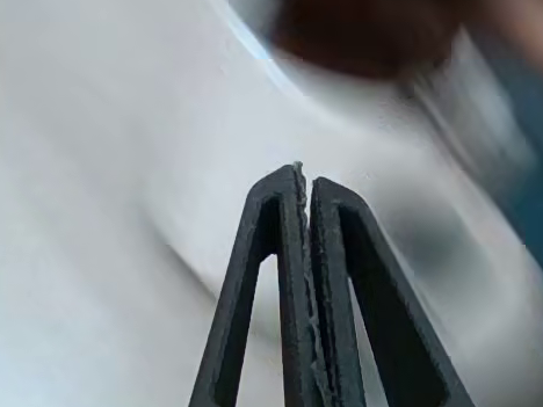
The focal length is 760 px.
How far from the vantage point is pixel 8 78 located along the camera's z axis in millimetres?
775

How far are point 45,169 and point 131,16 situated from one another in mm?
292

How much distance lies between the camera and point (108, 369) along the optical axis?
0.580 m

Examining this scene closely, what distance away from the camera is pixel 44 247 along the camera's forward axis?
0.641m

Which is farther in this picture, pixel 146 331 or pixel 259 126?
pixel 146 331

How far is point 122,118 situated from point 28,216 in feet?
0.560

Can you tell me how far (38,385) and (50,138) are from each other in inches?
10.76

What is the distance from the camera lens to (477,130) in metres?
0.502

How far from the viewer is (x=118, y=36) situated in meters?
0.883

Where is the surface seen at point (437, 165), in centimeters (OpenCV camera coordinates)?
(10.8, -2.5, 50.3)

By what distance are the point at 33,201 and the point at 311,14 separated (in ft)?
1.078

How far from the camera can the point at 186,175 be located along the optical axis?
0.599m

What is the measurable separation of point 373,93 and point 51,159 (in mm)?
351

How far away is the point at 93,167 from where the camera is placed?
72.4 centimetres

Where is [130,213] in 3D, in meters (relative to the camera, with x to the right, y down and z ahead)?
(-0.131, 0.010, 0.698)

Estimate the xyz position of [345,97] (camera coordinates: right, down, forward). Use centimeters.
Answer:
(4.7, -6.8, 49.9)

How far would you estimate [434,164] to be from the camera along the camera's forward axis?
50.3cm

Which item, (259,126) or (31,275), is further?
(31,275)

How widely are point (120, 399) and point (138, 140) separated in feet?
0.970

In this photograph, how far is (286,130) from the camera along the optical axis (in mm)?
512
